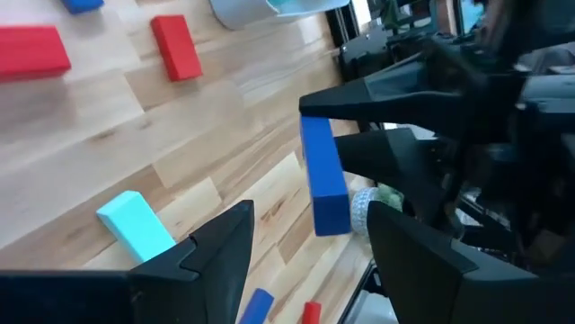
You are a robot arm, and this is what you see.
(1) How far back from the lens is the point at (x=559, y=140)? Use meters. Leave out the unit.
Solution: 0.12
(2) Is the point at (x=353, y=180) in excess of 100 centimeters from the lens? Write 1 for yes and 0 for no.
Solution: 0
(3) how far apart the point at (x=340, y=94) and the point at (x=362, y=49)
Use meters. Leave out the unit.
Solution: 0.45
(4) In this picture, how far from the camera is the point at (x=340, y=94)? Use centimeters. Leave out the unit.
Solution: 16
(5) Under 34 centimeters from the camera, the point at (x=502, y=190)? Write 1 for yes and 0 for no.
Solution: 1
